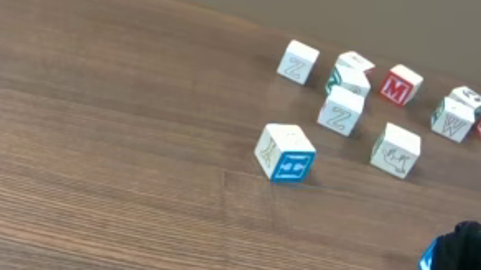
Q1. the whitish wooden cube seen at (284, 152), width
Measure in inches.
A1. 1.5 in

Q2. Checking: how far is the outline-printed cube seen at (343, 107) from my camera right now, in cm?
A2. 46.8 cm

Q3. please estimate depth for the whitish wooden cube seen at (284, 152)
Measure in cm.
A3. 38.3 cm

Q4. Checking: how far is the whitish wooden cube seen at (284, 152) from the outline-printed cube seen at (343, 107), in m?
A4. 0.110 m

